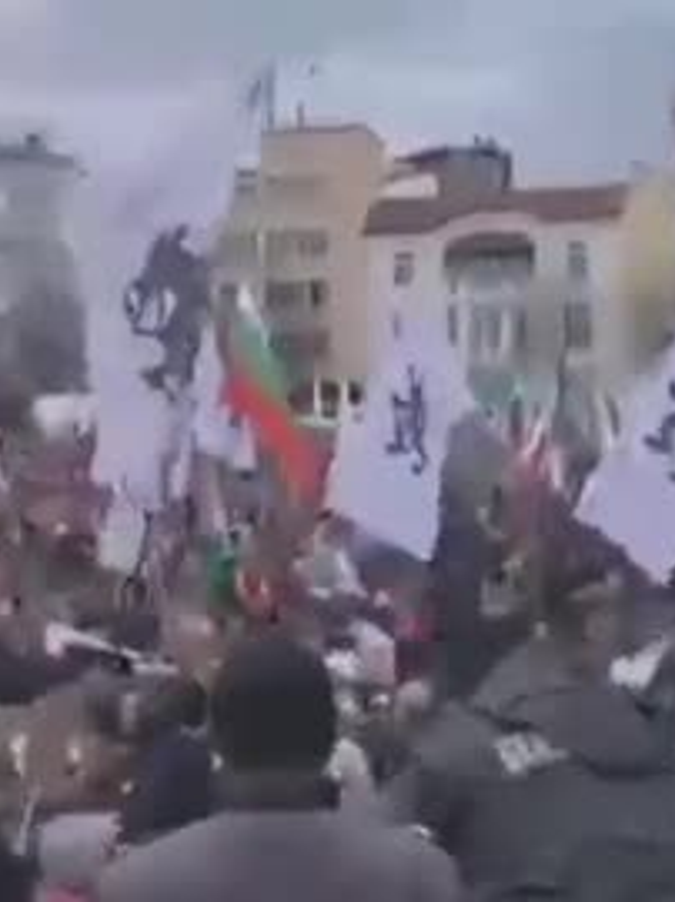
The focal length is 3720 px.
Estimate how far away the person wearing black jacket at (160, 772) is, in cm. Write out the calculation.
Endpoints: (181, 679), (139, 843)
True size ≈ 32.2 cm
Size in pixels = √((181 − 139)² + (843 − 679)²) = 169 px
Depth = focal length × true size ÷ size in pixels = 3720 × 32.2 ÷ 169 = 708.8 cm
